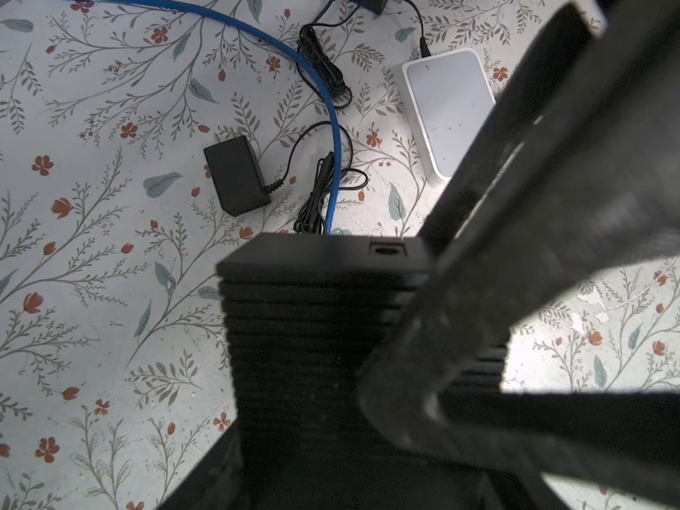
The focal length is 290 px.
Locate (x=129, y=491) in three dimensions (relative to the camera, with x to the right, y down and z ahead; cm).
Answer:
(-15.8, 16.8, 22.8)

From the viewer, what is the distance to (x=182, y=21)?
278mm

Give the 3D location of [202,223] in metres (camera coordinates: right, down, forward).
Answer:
(-0.117, -0.025, 0.254)

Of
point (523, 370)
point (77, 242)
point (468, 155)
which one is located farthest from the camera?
point (77, 242)

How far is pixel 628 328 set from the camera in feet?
0.762

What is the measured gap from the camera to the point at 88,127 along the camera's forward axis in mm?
267

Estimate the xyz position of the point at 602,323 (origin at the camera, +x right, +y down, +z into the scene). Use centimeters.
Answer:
(23.0, 5.6, 23.4)

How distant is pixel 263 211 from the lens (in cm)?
25.5

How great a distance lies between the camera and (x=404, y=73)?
0.798 feet

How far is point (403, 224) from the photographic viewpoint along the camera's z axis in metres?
0.249

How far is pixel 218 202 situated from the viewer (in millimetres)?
256

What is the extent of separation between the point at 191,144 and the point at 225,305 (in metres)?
0.243

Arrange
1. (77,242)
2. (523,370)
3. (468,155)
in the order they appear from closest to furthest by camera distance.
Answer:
(468,155), (523,370), (77,242)

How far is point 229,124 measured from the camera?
0.869 feet

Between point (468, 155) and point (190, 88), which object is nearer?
point (468, 155)

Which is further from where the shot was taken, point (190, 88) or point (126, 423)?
point (190, 88)

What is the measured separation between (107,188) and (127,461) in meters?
0.207

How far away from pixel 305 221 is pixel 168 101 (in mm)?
166

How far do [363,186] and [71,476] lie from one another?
0.311m

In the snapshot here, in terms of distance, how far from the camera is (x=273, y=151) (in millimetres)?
261

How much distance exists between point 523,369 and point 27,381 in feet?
1.306

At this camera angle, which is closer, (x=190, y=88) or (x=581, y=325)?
(x=581, y=325)

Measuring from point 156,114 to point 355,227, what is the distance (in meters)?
0.202
